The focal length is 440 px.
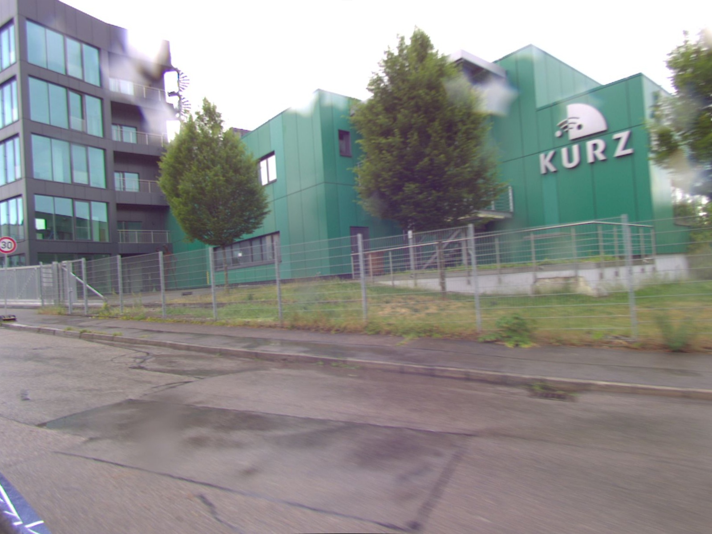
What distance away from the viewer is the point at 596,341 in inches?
297

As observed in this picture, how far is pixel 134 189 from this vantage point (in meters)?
37.1

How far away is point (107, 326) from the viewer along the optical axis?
13.3 m

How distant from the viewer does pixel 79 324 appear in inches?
560

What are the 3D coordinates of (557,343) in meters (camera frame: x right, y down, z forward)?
(3.49, 1.29, 7.75)

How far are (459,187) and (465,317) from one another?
3.25 m

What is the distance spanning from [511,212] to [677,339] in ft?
36.0

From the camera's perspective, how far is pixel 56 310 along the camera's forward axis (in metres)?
17.9

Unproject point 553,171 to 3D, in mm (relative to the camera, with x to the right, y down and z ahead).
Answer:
(7196, -3383, 16250)

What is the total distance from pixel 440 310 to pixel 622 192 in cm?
845

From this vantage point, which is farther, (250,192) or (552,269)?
(250,192)

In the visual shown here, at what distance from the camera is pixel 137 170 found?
127 ft

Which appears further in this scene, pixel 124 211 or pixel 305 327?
pixel 124 211

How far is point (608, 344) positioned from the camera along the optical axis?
7.44 m

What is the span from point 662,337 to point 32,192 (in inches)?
1440

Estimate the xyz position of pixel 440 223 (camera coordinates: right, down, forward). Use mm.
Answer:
(2158, -1077, 11394)

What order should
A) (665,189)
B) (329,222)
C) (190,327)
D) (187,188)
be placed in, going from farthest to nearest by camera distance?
(329,222) > (187,188) > (665,189) > (190,327)

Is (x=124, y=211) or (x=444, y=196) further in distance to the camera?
(x=124, y=211)

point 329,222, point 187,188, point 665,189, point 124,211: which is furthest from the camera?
point 124,211

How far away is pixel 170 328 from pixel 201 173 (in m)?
6.82

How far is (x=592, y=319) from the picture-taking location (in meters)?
8.89

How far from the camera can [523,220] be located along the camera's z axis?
17.3 meters

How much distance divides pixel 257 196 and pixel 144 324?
7934 millimetres
